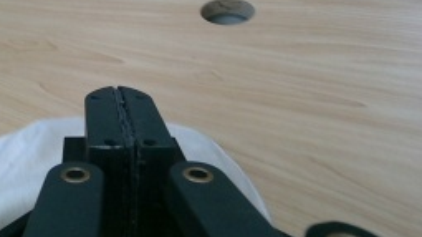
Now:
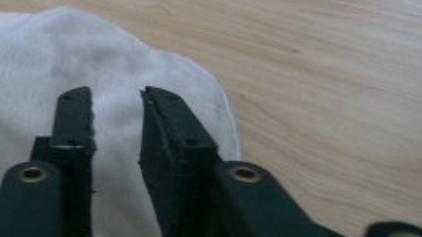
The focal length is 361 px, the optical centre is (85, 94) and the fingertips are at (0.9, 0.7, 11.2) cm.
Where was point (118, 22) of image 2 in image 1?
[170, 93]
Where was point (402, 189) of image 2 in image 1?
out of view
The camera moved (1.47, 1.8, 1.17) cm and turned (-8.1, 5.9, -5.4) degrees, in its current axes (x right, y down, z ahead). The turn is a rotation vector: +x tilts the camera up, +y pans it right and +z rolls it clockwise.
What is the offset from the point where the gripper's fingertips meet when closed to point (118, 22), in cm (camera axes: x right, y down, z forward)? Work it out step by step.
Same point in image 1: (170, 93)
Lens distortion: small
Corrected for the turn = (170, 93) rotated by (8.1, -5.9, 5.4) degrees = (134, 48)
Shift in y = 48 − 22 = 26 px
Pixels from centre = 48 − 94 = -46 px
Depth = (focal length × move down − pixels from centre × move ahead) / shift = (361 × 1.8 − (-46) × 1.17) / 26 = (649.8 − (-53.82)) / 26 = 703.62 / 26 = 27.1 cm
Right of the camera = (x − centre x) × depth / focal length = (118 − 85) × 27.1 / 361 = 2.5 cm
Down from the camera = (y − centre y) × depth / focal length = (22 − 94) × 27.1 / 361 = -5.4 cm
Offset = (right, down, depth) − fingertips = (2.5, -5.4, 27.1) − (0.9, 0.7, 11.2) = (1.6, -6.1, 15.9) cm
Would the fingertips close on that exact spot? no
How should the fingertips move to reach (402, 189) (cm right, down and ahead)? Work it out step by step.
Same point in image 1: out of view, so can't triangulate
Depth ≈ 18.0 cm
Right of the camera ≈ 16.0 cm
Down from the camera ≈ 4.8 cm
Offset = (right, down, depth) − fingertips = (16.0, 4.8, 18.0) − (0.9, 0.7, 11.2) = (15.1, 4.1, 6.8) cm
Would the fingertips close on that exact spot? no
